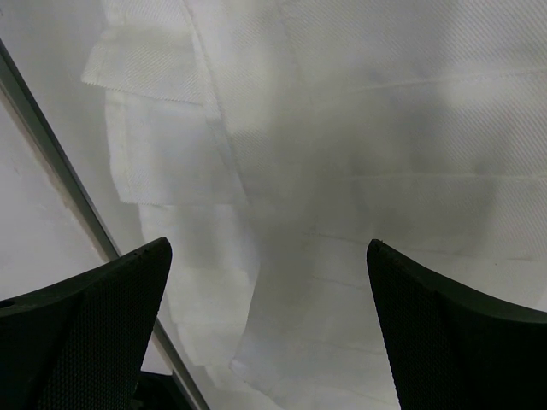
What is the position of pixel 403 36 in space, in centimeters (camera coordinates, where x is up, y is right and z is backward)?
(6.2, 4.6, -12.4)

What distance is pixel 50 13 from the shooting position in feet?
0.49

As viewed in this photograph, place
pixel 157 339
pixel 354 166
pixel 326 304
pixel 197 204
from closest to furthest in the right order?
1. pixel 354 166
2. pixel 197 204
3. pixel 326 304
4. pixel 157 339

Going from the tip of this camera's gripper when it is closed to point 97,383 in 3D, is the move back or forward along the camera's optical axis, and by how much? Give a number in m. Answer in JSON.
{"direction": "back", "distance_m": 0.059}

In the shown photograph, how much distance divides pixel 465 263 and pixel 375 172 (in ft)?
0.21

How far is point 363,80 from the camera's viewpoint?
0.446ft

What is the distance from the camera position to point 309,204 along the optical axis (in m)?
0.17

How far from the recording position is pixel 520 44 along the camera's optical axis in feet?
0.37

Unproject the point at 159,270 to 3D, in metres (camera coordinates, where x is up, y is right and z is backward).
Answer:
(-0.027, -0.049, -0.134)

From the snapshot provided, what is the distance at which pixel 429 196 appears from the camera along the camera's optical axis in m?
0.15

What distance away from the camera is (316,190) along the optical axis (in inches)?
6.67

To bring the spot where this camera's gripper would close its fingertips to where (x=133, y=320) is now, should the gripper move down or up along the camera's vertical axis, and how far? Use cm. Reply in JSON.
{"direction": "down", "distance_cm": 2.0}

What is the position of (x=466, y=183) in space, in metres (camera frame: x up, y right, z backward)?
(0.008, 0.080, -0.144)

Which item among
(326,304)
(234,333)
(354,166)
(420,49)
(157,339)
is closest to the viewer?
(420,49)

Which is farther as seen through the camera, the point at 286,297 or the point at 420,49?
the point at 286,297

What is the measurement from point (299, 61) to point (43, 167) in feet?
0.55

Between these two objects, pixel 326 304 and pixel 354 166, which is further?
pixel 326 304

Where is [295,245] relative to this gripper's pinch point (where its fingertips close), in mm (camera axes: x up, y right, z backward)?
(-6, 14, -46)

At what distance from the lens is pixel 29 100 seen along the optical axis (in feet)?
0.59

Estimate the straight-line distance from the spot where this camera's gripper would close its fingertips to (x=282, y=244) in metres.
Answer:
0.05

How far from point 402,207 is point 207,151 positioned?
10.0 cm

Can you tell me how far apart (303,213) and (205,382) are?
23.8 cm

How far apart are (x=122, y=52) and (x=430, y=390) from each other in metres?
0.17

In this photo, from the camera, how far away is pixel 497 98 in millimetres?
125

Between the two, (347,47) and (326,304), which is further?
(326,304)

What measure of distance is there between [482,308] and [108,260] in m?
0.24

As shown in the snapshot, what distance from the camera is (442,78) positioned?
129 millimetres
